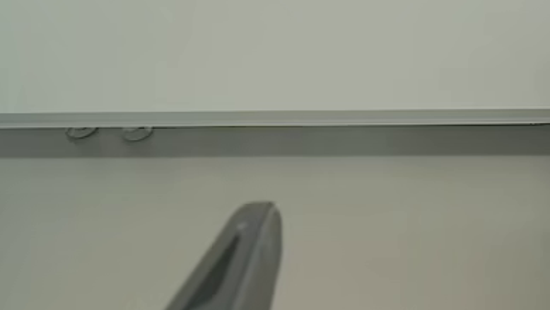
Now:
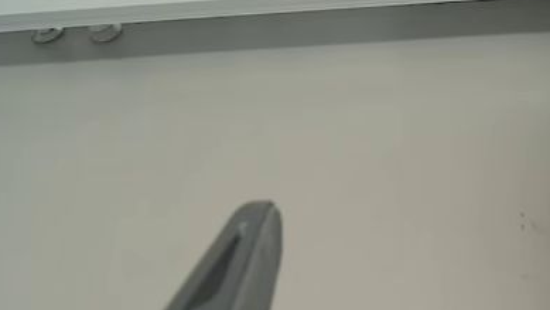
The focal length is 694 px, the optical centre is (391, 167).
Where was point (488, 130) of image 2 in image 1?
[491, 247]
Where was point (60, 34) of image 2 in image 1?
[93, 131]
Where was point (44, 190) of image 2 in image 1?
[67, 280]
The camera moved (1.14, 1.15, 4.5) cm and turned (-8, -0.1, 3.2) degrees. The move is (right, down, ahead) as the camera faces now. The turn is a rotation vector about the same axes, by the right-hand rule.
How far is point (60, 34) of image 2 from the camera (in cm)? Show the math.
Match in image 1: (93, 131)
Lens distortion: small
Without the rotation = (93, 131) rotated by (8, 0.1, -3.2) degrees = (86, 50)
Shift in x = 86 − 60 = 26 px
Pixels from centre = 86 − 391 = -305 px
Depth = (focal length × move right − pixels from centre × move ahead) ÷ shift = (694 × 1.14 − (-305) × 4.5) ÷ 26 = (791.16 − (-1372.5)) ÷ 26 = 2163.66 ÷ 26 = 83.2 cm
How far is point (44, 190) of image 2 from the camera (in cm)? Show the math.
Match in image 1: (67, 280)
Lens distortion: small
Without the rotation = (67, 280) rotated by (8, 0.1, -3.2) degrees = (77, 200)
Shift in x = 77 − 44 = 33 px
Pixels from centre = 77 − 391 = -314 px
Depth = (focal length × move right − pixels from centre × move ahead) ÷ shift = (694 × 1.14 − (-314) × 4.5) ÷ 33 = (791.16 − (-1413)) ÷ 33 = 2204.16 ÷ 33 = 66.8 cm
